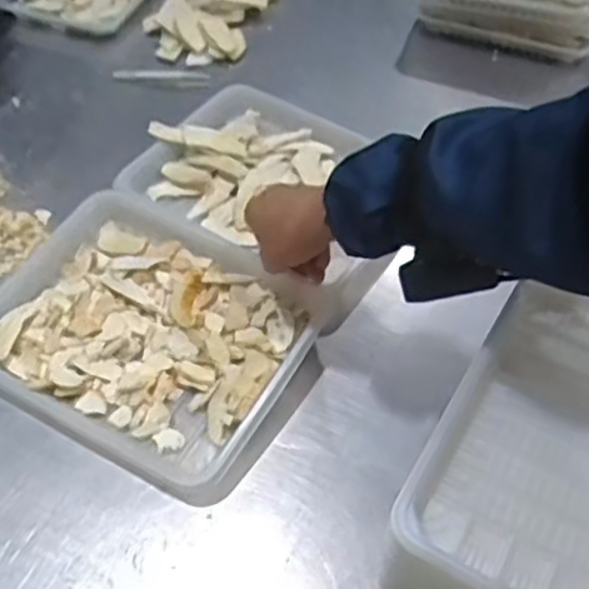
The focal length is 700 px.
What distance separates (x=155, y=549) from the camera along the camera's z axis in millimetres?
521

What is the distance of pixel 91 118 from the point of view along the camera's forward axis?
0.820 metres

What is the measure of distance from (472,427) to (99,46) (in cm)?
69.0

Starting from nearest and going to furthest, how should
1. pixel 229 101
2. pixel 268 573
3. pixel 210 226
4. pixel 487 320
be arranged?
pixel 268 573, pixel 487 320, pixel 210 226, pixel 229 101

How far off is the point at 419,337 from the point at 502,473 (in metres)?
0.230

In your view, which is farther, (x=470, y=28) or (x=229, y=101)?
(x=470, y=28)

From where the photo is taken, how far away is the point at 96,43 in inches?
35.54

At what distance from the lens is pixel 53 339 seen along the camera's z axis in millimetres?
626

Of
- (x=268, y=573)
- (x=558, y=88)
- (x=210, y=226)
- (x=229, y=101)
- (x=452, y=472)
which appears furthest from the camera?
(x=558, y=88)

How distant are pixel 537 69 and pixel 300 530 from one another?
26.28 inches

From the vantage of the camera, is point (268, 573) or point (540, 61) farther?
point (540, 61)

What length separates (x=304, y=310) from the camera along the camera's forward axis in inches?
24.16

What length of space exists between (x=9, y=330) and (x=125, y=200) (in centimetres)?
15.5

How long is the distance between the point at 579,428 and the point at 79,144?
0.598m

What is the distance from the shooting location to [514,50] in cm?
89.3

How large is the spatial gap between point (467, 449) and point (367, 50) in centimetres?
63.8

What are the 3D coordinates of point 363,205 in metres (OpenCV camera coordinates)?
(0.045, -0.056, 0.452)

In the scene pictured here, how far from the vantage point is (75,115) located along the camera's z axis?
0.824 metres

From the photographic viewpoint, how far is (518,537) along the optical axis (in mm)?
379

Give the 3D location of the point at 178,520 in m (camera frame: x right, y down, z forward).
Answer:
(-0.087, 0.172, 0.534)

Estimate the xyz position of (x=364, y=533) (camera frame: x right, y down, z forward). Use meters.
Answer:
(0.053, 0.183, 0.519)

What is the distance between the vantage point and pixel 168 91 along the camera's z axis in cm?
84.8
